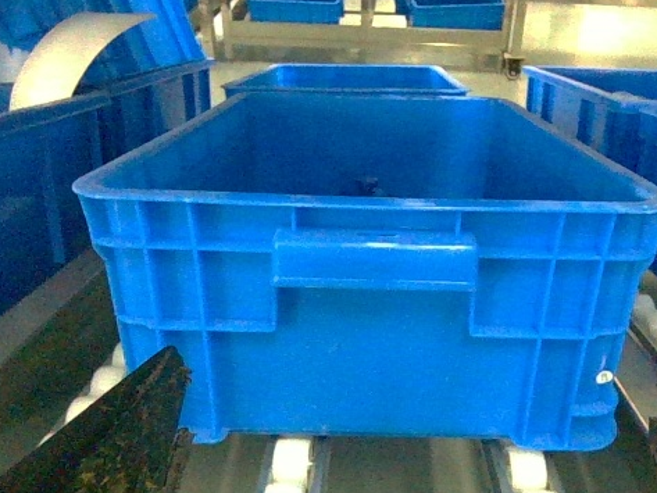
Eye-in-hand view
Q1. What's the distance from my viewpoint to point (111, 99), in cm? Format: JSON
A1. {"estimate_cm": 68.5}

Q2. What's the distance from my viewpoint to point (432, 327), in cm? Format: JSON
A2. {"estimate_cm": 30.8}

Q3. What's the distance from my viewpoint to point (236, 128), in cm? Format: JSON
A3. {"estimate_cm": 61.3}

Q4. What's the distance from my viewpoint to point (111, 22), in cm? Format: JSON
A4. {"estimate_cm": 66.3}

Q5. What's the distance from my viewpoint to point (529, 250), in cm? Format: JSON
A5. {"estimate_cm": 28.1}

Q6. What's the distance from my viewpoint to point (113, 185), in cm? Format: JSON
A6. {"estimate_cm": 33.3}

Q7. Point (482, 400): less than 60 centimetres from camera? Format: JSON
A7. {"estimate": true}

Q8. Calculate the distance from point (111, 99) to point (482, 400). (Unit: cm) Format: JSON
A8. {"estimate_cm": 56.4}

